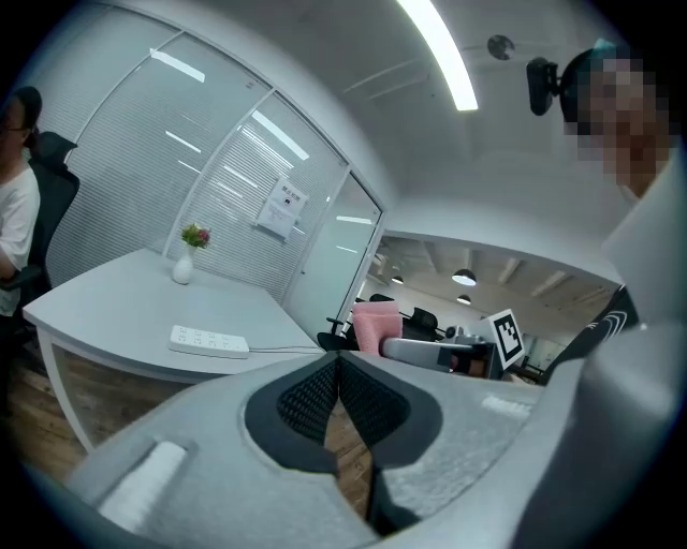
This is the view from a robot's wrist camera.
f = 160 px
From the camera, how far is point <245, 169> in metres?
1.1
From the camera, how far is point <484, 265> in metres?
3.9
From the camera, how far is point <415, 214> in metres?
2.3
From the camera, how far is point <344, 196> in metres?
2.0
